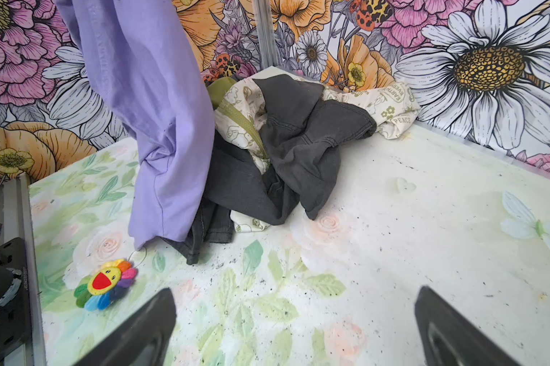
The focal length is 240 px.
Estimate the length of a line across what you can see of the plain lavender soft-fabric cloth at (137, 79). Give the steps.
Physical span ≈ 13.1 cm
Edges: (98, 92), (195, 61)
Span in the image = sqrt((195 - 98)^2 + (92 - 61)^2) = 102 px
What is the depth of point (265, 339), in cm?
29.5
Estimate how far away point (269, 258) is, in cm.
36.5
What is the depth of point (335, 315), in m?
0.306
